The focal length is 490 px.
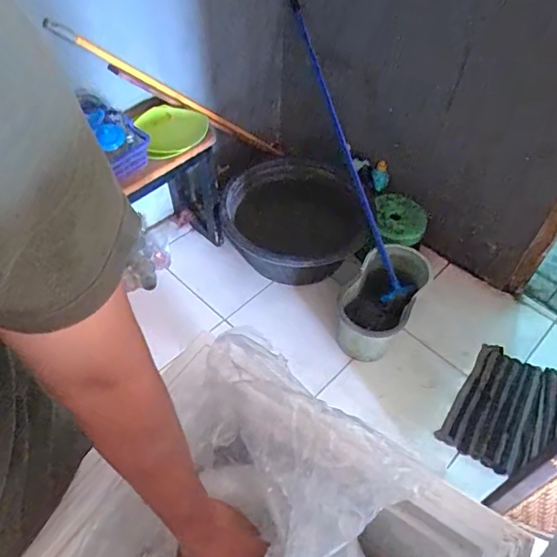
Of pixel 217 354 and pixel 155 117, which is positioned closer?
pixel 217 354

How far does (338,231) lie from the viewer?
70.13 inches

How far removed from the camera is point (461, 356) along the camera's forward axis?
1.555m

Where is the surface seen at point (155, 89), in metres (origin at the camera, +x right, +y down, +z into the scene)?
(-0.360, -0.553, 1.430)

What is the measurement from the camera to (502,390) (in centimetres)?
146.9

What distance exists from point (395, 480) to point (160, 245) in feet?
4.659

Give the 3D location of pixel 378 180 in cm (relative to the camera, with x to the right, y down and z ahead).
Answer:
(39.1, -38.3, 191.0)

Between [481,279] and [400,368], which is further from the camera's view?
[481,279]

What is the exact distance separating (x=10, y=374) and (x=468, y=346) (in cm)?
141.5

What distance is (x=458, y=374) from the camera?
1534 mm

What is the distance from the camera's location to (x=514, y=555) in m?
0.506

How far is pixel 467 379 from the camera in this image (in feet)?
4.996

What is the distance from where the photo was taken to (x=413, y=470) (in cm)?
50.8

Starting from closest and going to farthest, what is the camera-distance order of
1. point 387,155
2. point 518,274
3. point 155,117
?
point 155,117
point 518,274
point 387,155

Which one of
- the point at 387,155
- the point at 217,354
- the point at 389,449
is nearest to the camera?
the point at 389,449

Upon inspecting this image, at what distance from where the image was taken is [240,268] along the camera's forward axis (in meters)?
1.780

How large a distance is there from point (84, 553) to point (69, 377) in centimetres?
27.3

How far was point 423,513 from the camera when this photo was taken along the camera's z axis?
54.4 cm

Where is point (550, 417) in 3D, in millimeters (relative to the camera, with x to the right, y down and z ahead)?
(790, 405, 1417)

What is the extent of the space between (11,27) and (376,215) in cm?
159.9

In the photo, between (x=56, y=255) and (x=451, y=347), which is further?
(x=451, y=347)

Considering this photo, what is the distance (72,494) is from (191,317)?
116.7 centimetres

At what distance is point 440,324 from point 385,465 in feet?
3.953
